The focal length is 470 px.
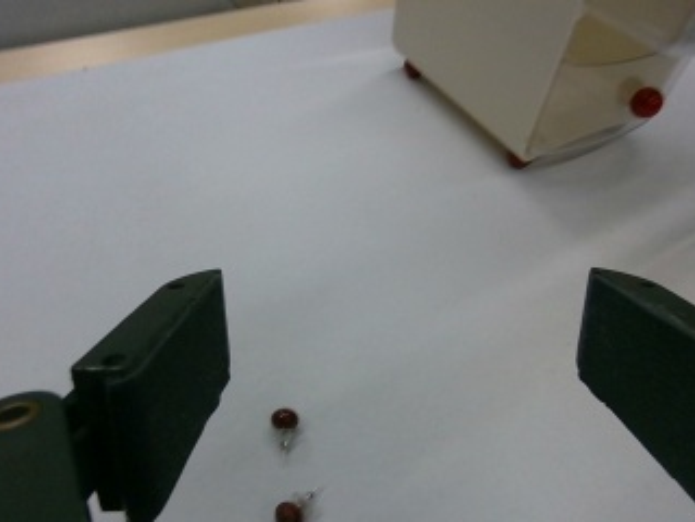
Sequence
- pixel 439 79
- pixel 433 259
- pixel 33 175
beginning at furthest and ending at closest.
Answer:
1. pixel 439 79
2. pixel 33 175
3. pixel 433 259

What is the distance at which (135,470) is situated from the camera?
0.068 metres

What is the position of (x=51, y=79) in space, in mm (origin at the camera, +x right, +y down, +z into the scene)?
(-229, -140, 372)

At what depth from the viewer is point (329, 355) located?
22.5cm

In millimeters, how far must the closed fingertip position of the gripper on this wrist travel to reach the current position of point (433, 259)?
155

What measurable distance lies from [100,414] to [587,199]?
0.306 meters

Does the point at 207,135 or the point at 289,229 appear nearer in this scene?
the point at 289,229

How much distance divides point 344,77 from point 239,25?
6.57 inches

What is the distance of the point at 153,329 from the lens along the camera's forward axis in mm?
75

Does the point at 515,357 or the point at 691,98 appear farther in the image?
the point at 691,98

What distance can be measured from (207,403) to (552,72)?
24.3 centimetres

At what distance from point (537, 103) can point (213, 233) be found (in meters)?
0.198

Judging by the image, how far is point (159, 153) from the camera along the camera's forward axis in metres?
0.316

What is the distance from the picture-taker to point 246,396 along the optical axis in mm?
211

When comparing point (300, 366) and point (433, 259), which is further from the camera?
point (433, 259)

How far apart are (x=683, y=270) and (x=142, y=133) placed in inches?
13.93

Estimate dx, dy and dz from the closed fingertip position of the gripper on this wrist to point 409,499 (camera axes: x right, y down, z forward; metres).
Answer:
(0.010, 0.087, 0.073)

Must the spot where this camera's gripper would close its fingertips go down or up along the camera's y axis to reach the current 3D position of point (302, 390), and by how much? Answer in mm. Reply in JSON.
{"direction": "down", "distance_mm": 51}

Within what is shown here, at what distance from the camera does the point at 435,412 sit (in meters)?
0.209

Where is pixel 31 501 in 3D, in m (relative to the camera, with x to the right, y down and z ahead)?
(-0.032, 0.024, 0.048)

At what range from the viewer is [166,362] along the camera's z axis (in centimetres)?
7.3

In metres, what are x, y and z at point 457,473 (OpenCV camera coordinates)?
(0.045, 0.088, 0.192)

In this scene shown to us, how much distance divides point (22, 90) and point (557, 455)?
0.426 meters

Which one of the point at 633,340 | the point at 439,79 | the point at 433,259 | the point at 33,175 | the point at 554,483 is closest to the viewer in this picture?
the point at 633,340

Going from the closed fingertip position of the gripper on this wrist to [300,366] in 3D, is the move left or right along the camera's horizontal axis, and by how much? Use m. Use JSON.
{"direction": "left", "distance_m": 0.036}

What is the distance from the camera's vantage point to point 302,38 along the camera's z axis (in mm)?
421

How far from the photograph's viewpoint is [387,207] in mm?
289
